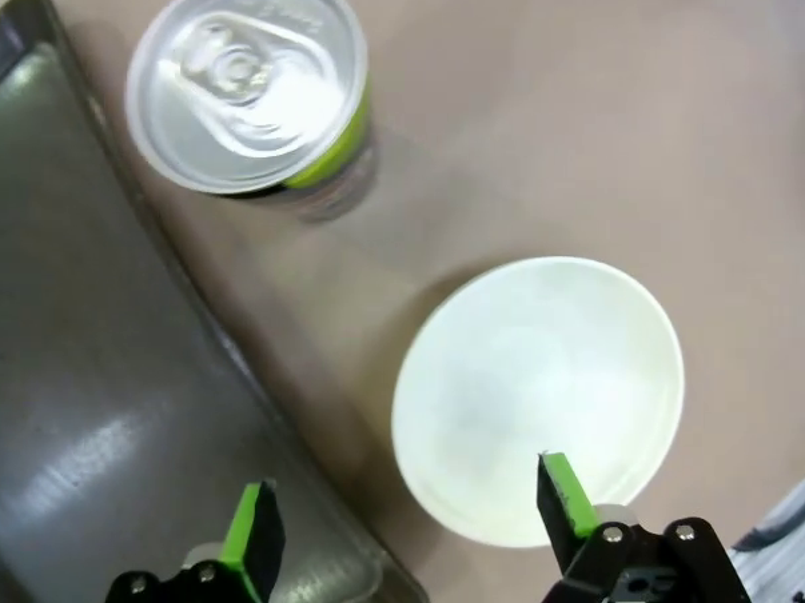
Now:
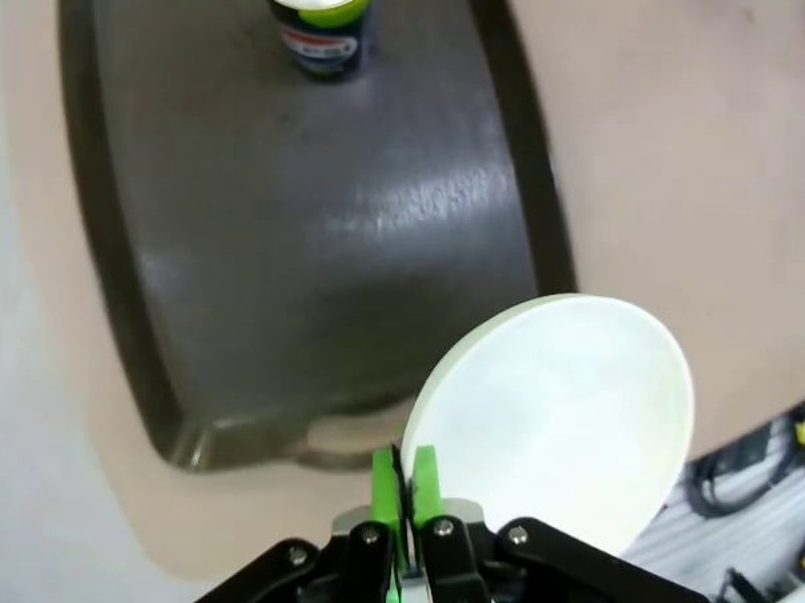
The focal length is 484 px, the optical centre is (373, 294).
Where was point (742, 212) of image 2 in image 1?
[693, 227]
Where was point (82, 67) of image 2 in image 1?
out of view
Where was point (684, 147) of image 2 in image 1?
[540, 183]
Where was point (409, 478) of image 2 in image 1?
on the gripper
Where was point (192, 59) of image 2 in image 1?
out of view
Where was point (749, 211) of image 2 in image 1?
[705, 217]
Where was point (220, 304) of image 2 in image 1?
[38, 586]
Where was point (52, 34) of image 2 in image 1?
out of view
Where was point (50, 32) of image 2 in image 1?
out of view
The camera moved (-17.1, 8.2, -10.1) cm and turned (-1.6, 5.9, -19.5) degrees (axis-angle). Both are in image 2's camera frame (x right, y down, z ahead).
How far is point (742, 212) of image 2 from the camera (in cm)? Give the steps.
Same point in image 1: (693, 227)
Lens distortion: too large to triangulate
Estimated depth: about 32.3 cm
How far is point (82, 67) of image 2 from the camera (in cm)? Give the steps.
Same point in image 1: out of view, so can't triangulate
Estimated depth: about 24.5 cm
